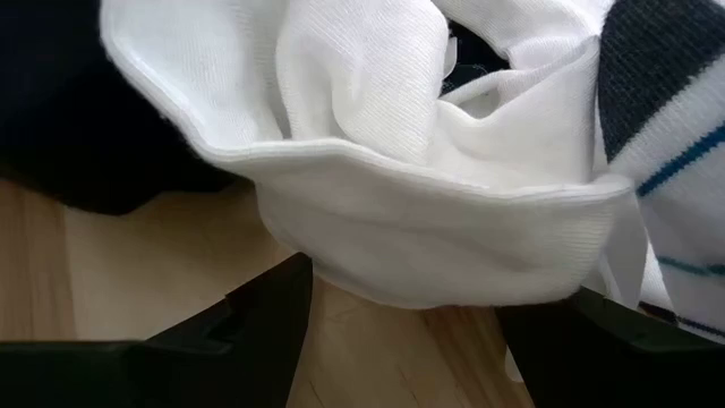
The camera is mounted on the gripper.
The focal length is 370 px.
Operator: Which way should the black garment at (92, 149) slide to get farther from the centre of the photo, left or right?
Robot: left
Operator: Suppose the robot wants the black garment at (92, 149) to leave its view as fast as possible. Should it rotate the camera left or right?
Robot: right
